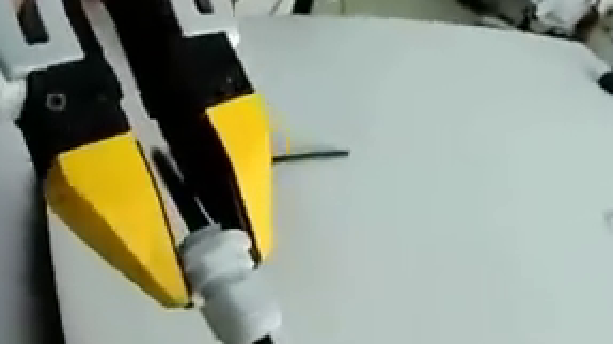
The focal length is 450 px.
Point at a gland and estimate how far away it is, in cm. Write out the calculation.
Position in the image: (233, 287)
Edges: (194, 302), (261, 274)
Apparent span = √((261 − 194)² + (302 − 274)²) = 73 px
True span ≈ 1.9 cm
Depth = focal length × true span ÷ apparent span = 450 × 1.9 ÷ 73 = 11.7 cm
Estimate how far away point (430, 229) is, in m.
0.38
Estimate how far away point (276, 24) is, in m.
0.59
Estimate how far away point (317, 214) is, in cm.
36.7
